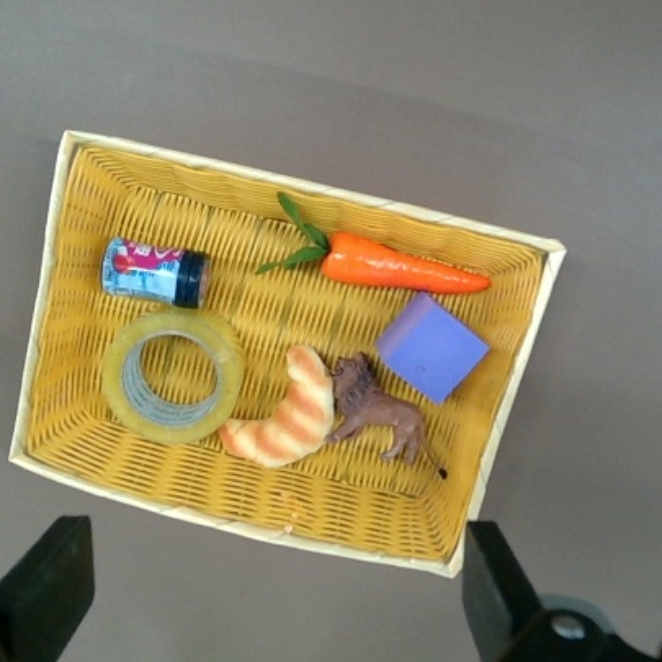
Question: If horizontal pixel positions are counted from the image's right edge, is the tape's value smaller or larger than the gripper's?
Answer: larger

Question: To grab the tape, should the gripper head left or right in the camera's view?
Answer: left

